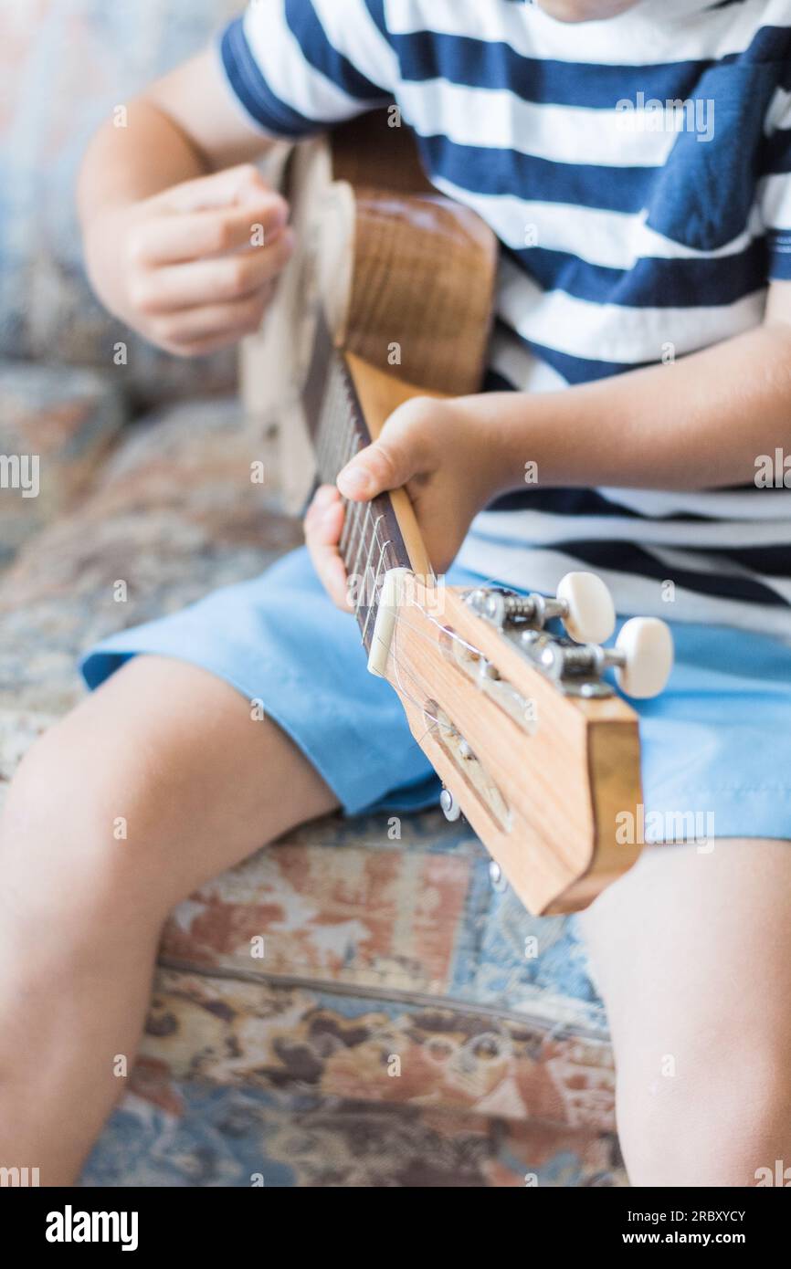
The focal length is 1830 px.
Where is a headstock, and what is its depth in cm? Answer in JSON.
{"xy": [527, 721], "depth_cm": 48.6}
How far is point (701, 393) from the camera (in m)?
0.67
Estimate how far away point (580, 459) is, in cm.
67.7
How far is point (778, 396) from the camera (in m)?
0.67
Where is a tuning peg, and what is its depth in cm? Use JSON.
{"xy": [644, 656], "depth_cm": 49.3}
